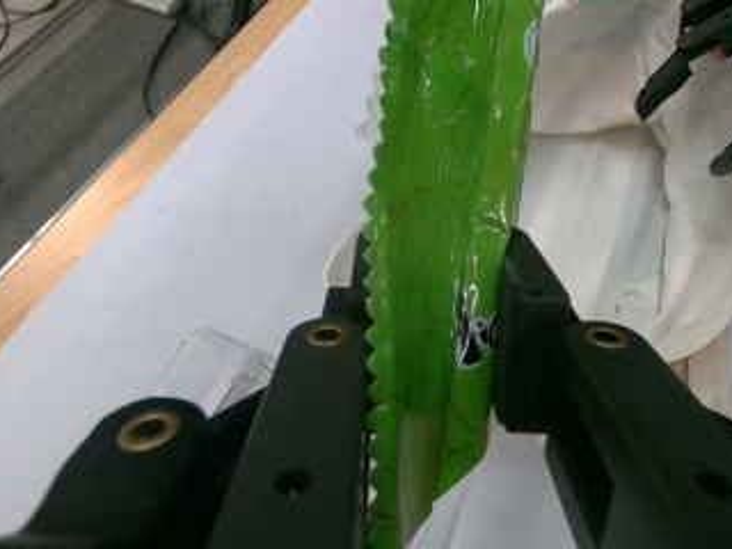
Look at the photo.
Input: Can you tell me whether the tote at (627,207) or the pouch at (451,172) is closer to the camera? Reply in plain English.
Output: The nearer to the camera, of the tote at (627,207) and the pouch at (451,172), is the pouch.
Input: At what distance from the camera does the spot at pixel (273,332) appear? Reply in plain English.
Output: The spot at pixel (273,332) has a depth from the camera of 36.5 centimetres.
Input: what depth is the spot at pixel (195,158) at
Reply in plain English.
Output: Looking through the camera, the spot at pixel (195,158) is about 44.9 centimetres away.
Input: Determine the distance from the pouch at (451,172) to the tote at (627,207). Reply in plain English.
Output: Between the pouch at (451,172) and the tote at (627,207), the distance is 36.3 centimetres.
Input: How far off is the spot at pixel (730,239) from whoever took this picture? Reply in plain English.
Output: The camera sees the spot at pixel (730,239) at a depth of 31.6 centimetres.
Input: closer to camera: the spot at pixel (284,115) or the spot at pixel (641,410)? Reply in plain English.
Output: The spot at pixel (284,115) and the spot at pixel (641,410) differ in depth, and the closer of them is the spot at pixel (641,410).
